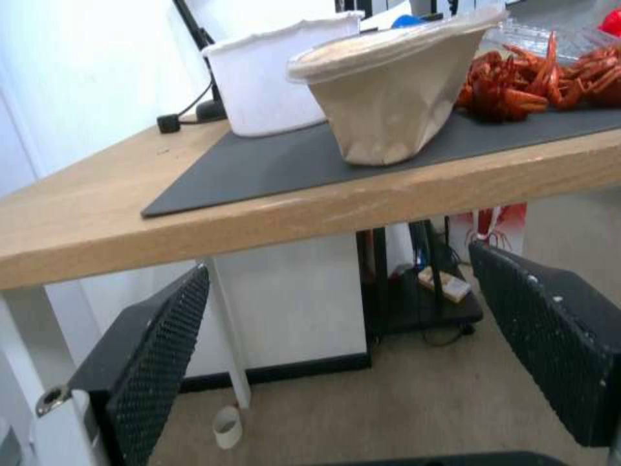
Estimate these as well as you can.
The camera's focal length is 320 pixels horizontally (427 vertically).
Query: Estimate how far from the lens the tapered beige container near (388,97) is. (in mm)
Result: 193
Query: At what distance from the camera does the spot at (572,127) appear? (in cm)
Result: 22.1
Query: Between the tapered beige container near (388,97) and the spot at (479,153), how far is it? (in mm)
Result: 77
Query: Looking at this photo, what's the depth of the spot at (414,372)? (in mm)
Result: 1034
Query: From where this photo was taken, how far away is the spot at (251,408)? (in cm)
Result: 105.0
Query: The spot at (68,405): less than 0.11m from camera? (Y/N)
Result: Y
